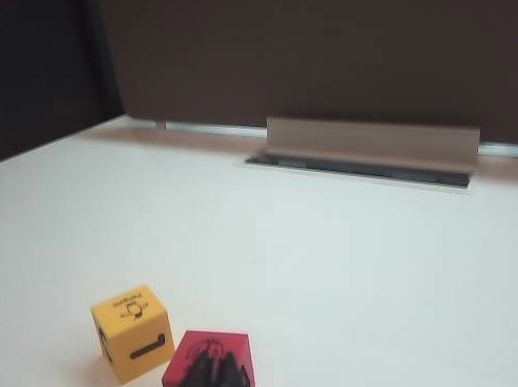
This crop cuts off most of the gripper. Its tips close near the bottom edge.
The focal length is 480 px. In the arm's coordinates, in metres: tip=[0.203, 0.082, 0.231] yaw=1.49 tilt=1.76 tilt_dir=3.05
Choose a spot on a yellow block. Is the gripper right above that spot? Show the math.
Yellow block: pixel (132, 332)
Going straight down, the gripper lands: below the picture
Error right in the picture: about -0.115 m
Error up in the picture: about 0.241 m
Picture right, in the arm's axes = (cos(yaw), sin(yaw)) = (cos(1.49), sin(1.49)) = (0.081, 0.997)
Picture up, in the arm's axes = (-sin(yaw), cos(yaw)) = (-0.997, 0.081)
Move = error right * picture right + error up * picture up = -0.115 * (0.081, 0.997) + 0.241 * (-0.997, 0.081) = (-0.250, -0.095) m
Target = tip + move = (0.203, 0.082) + (-0.250, -0.095) = (-0.047, -0.013) m
Distance to move = sqrt((-0.250)^2 + (-0.095)^2) = 0.267 m
Lined up (within 0.02 m)? 0.267 >= 0.02, so no
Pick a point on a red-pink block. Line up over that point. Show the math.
Red-pink block: pixel (205, 341)
Going straight down, the gripper lands: below the picture
Error right in the picture: about -0.052 m
Error up in the picture: about 0.216 m
Picture right, in the arm's axes = (cos(yaw), sin(yaw)) = (cos(1.49), sin(1.49)) = (0.081, 0.997)
Picture up, in the arm's axes = (-sin(yaw), cos(yaw)) = (-0.997, 0.081)
Move = error right * picture right + error up * picture up = -0.052 * (0.081, 0.997) + 0.216 * (-0.997, 0.081) = (-0.220, -0.034) m
Target = tip + move = (0.203, 0.082) + (-0.220, -0.034) = (-0.017, 0.048) m
Distance to move = sqrt((-0.220)^2 + (-0.034)^2) = 0.223 m
Lined up already (within 0.02 m)? 0.223 >= 0.02, so no
